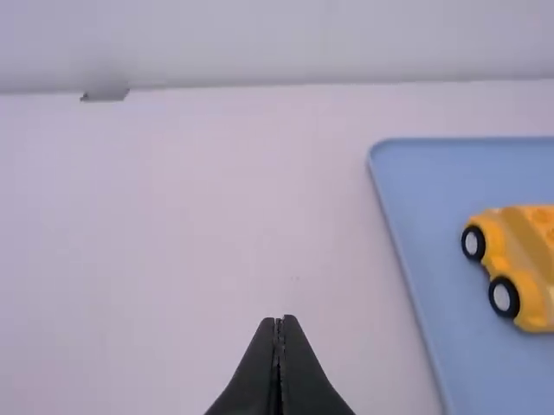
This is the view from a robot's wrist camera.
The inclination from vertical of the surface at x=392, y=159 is 89°.
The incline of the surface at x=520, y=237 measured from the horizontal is 81°.
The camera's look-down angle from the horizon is 44°.
